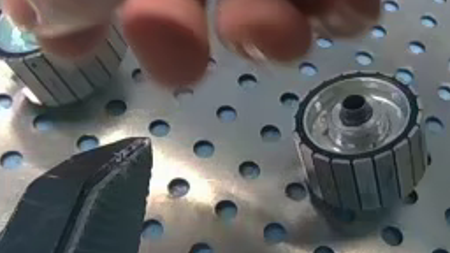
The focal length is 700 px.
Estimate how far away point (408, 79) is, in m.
0.250
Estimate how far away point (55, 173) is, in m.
0.083
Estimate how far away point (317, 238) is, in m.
0.201
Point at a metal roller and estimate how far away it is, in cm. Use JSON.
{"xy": [361, 143], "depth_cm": 19.4}
